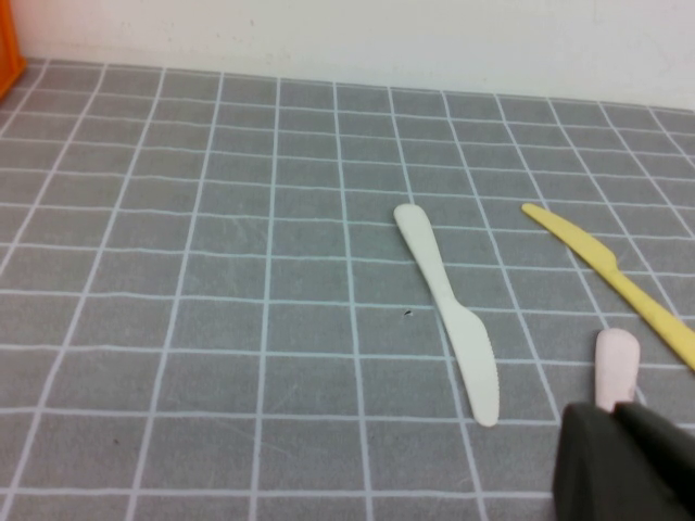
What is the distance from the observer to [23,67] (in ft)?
1.802

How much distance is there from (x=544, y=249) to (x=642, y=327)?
0.081 m

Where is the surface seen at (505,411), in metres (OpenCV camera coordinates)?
(0.081, 0.069, 0.334)

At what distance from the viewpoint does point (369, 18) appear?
0.562m

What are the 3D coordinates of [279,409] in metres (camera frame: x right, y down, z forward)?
(-0.032, 0.066, 0.320)

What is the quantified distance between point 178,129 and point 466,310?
271mm

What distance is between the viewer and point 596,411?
0.359 feet

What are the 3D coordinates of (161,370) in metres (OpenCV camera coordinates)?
(-0.092, 0.048, 0.329)

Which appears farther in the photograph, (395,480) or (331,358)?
(331,358)

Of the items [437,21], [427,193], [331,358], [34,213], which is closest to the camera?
[331,358]

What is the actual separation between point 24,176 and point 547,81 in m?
0.447

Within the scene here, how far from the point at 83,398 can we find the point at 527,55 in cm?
47.3

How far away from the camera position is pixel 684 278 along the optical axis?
0.435m

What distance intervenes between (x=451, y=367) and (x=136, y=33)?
1.322 feet

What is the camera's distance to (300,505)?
28.4 centimetres

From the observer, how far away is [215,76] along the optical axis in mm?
582

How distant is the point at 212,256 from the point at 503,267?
0.184 m

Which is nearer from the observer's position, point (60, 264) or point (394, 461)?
point (394, 461)

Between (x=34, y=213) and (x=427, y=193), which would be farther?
(x=427, y=193)

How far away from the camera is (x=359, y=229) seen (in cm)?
43.7

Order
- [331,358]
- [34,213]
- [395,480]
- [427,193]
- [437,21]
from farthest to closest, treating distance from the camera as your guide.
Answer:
[437,21] → [427,193] → [34,213] → [331,358] → [395,480]

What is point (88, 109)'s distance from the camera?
1.702ft

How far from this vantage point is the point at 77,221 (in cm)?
41.1
